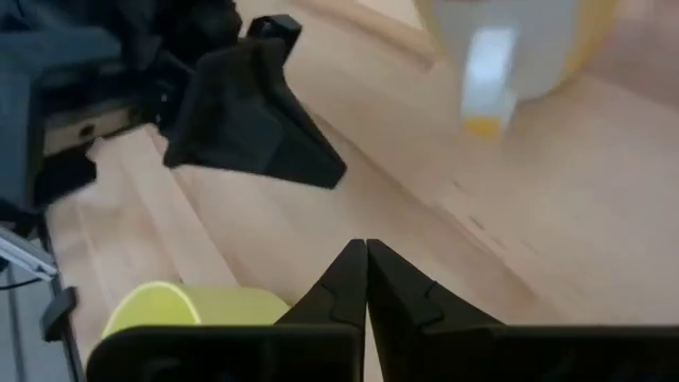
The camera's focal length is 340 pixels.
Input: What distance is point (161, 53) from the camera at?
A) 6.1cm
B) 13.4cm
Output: B) 13.4cm
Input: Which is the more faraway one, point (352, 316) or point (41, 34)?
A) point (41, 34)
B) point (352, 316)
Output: A) point (41, 34)
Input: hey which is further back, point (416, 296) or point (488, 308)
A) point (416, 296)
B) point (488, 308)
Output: B) point (488, 308)
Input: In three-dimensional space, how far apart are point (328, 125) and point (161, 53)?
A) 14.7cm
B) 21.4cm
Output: A) 14.7cm
